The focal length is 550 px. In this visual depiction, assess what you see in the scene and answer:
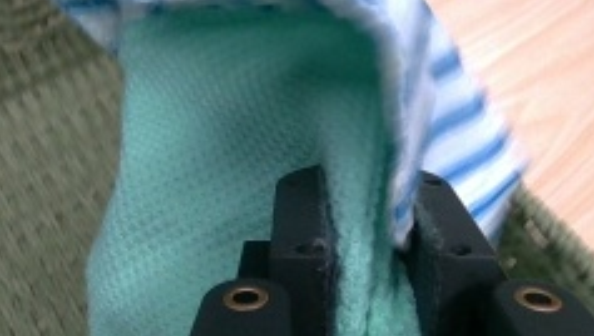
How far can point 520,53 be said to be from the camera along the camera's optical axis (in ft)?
1.121

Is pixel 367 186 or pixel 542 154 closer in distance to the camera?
pixel 367 186

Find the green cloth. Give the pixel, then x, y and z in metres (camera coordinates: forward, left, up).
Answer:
[206, 204], at (0.117, 0.019, -0.008)

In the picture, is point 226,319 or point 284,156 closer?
point 226,319

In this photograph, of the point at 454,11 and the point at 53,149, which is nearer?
the point at 53,149

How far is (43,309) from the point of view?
0.263 m

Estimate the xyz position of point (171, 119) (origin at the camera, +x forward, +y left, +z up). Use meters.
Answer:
(0.117, 0.027, 0.010)

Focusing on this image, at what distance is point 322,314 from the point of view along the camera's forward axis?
0.077 meters

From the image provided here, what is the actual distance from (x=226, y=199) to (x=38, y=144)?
9.02 inches

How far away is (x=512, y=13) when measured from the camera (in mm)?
357

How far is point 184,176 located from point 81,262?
0.602ft

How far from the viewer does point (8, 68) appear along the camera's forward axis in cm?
32.8

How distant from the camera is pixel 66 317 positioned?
0.261m

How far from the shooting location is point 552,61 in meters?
0.339

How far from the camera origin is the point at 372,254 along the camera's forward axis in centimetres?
9.0

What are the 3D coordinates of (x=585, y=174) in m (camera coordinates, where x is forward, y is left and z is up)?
(0.303, -0.164, -0.004)

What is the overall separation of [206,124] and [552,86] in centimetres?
28.1

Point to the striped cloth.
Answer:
(432, 114)

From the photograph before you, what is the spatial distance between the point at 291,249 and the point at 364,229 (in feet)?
0.059
